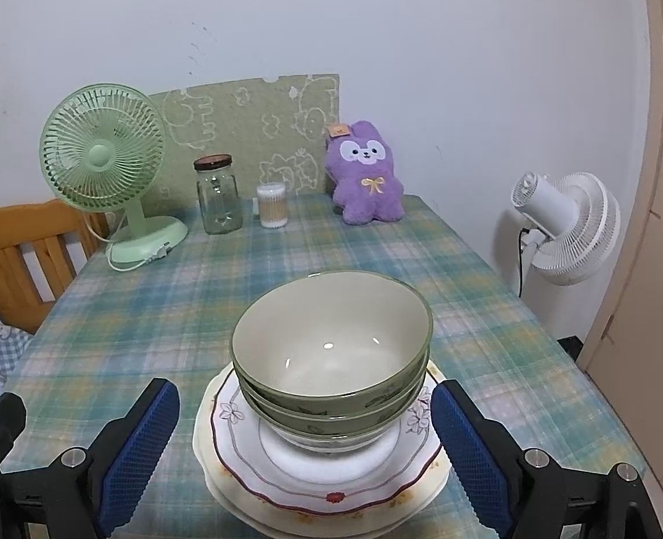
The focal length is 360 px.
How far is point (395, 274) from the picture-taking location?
0.515 metres

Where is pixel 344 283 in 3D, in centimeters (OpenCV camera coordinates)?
(1.0, 1.1, 26.8)

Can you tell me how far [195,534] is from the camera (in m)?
0.198

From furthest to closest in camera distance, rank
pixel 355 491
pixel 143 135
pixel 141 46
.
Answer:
pixel 141 46
pixel 143 135
pixel 355 491

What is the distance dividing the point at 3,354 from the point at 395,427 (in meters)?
0.986

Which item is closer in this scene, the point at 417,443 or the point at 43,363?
the point at 417,443

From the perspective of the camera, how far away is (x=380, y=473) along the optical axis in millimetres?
217

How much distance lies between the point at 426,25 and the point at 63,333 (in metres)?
0.890

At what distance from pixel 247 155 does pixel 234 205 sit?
0.147 m

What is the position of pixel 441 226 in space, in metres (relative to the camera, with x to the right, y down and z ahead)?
(0.212, -0.084, 0.662)

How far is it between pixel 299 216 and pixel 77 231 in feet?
1.735

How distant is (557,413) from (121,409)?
0.446 m

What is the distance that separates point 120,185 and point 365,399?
1.669 feet

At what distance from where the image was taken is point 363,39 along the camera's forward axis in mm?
631

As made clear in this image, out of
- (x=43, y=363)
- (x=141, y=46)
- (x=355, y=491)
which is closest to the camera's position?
(x=355, y=491)

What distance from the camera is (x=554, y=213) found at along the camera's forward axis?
0.683 metres

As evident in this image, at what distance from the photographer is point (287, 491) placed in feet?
0.640

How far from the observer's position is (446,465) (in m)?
0.211

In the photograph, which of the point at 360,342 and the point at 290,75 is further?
the point at 290,75

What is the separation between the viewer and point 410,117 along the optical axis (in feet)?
2.404

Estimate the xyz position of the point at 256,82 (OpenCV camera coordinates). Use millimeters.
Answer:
(-146, -382, 645)

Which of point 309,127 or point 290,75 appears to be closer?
point 290,75

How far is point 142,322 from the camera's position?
42.3cm
